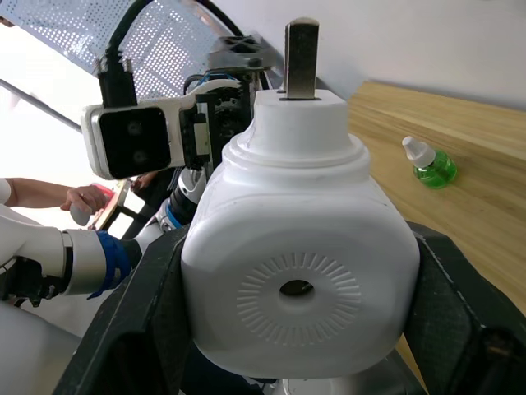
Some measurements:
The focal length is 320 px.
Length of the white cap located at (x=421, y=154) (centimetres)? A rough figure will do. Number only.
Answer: 5
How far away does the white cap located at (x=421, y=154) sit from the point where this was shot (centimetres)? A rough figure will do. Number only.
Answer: 39
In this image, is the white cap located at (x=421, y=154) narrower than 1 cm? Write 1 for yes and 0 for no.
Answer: 0
